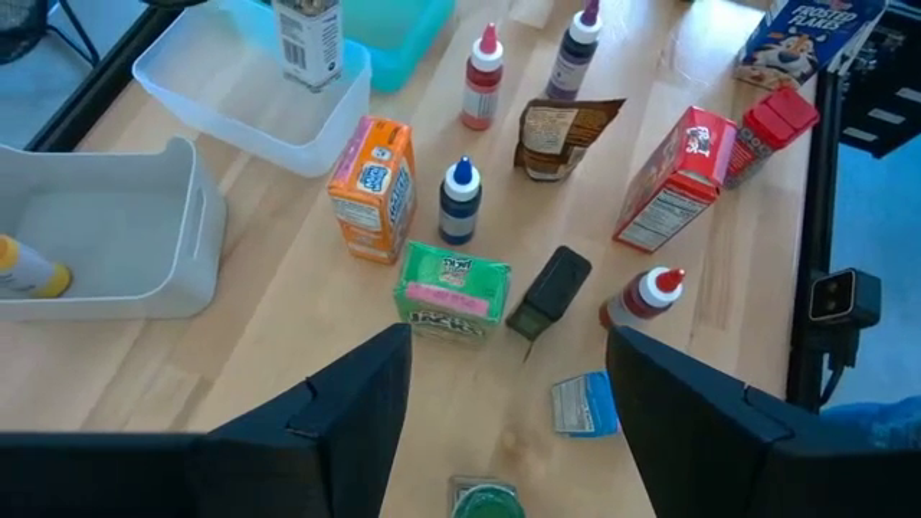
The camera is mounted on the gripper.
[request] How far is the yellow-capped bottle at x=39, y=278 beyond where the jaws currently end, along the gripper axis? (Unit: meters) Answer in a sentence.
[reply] Only counting the approach direction, the yellow-capped bottle at x=39, y=278 is forward of the fingertip plane by 0.246 m.
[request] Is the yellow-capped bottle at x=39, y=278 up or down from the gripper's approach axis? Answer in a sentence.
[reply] For pointing at the yellow-capped bottle at x=39, y=278, the required vertical shift in the gripper frame is down.
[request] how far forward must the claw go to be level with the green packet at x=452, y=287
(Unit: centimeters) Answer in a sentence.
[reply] Measured along the approach axis, the fingertips are short of the green packet at x=452, y=287 by 18.0 cm.
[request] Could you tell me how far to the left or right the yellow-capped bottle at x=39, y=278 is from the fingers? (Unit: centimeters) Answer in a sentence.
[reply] The side offset from the fingertips to the yellow-capped bottle at x=39, y=278 works out to 35.3 cm to the left.
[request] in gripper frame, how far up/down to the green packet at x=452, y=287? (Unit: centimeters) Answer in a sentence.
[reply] The up/down move of the end effector in its own frame that lines it up with the green packet at x=452, y=287 is 6.1 cm down.
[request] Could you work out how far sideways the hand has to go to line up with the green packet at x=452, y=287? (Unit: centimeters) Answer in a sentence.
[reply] The sideways correction needed to align the end effector with the green packet at x=452, y=287 is 1.9 cm to the left.
